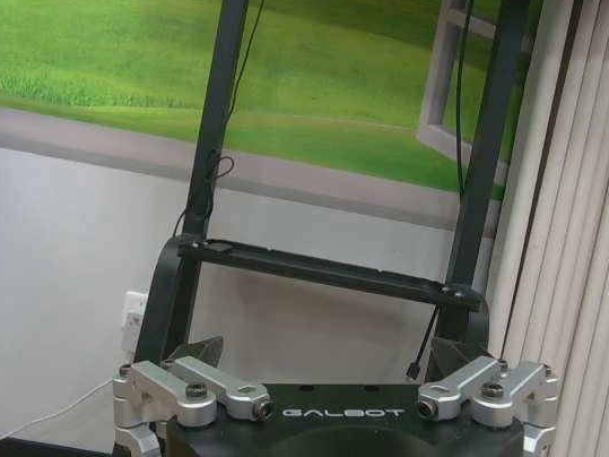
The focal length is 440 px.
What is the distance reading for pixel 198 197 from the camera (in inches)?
32.56

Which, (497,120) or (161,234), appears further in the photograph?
(161,234)

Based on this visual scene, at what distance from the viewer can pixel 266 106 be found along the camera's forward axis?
0.952 meters

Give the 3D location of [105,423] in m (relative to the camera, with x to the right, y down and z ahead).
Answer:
(-0.440, 0.432, 0.959)

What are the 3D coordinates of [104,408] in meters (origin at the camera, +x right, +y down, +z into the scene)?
(-0.440, 0.397, 0.955)

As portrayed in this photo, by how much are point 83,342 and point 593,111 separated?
1136mm

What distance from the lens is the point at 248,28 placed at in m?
0.945

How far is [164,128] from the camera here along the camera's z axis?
94.7 centimetres

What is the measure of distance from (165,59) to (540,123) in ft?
2.505

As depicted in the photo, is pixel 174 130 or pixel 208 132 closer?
pixel 208 132

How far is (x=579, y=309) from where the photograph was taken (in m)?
0.840

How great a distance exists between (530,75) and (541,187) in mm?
243

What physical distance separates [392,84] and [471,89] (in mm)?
173

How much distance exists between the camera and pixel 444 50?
959 millimetres

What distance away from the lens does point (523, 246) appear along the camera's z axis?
0.852 metres

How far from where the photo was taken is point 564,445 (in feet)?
2.751

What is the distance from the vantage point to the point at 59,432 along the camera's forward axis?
0.960 meters

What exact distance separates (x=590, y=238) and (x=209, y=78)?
2.559 ft

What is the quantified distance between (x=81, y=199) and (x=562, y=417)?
1069 millimetres

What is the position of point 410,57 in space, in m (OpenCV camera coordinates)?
(0.228, -0.366, 0.957)

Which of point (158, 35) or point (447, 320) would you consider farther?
point (158, 35)
